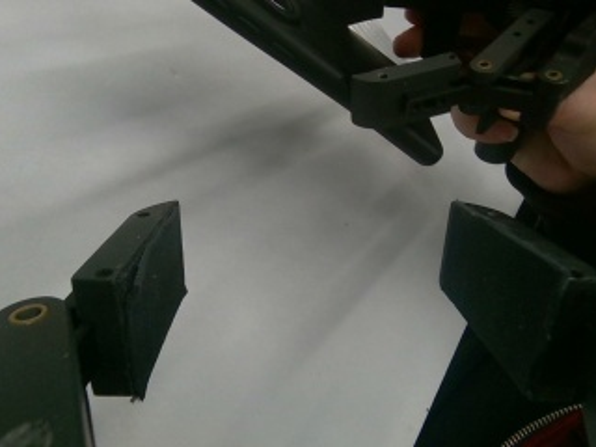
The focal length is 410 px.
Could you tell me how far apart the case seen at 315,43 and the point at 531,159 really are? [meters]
0.17 m
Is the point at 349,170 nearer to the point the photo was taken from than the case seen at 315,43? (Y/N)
N
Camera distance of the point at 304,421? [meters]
0.19 m
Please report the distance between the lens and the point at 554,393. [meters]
0.08 m
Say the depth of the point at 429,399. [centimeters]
25 cm
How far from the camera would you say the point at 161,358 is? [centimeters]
16 cm
